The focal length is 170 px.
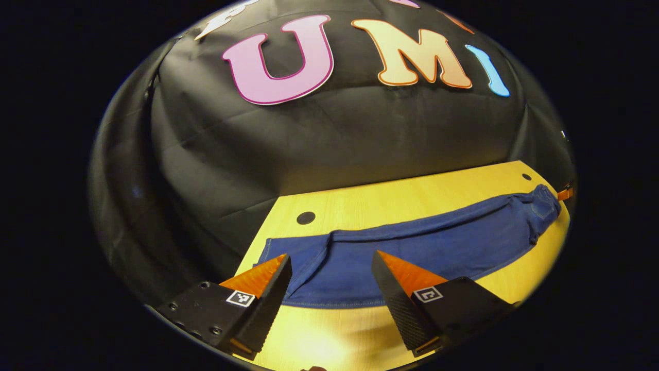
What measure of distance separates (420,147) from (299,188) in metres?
0.432

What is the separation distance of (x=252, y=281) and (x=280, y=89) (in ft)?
1.718

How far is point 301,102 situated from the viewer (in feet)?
1.395

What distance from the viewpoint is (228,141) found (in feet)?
1.645

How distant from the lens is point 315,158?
20.40 inches

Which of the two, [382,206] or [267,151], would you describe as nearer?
[382,206]

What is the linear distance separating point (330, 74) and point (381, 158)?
0.330 m

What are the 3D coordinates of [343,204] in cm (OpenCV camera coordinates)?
(3.8, 4.7, 45.2)

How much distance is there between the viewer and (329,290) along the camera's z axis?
0.788ft

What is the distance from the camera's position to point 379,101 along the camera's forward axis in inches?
16.02

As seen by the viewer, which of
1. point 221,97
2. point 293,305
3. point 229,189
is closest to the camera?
point 293,305

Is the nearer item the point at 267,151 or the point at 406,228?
the point at 406,228

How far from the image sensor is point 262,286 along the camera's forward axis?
8.1 cm

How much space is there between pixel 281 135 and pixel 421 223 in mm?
490

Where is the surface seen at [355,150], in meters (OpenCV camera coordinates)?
(0.081, -0.136, 0.493)

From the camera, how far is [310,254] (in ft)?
1.017

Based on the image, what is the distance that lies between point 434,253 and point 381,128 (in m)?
0.409

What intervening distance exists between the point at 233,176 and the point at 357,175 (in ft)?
1.528

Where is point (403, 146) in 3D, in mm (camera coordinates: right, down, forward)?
(233, -151, 462)

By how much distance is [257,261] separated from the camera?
0.322 meters

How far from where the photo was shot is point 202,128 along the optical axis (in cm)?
45.2

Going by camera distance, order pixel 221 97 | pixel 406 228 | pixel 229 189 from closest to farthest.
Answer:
pixel 406 228
pixel 221 97
pixel 229 189
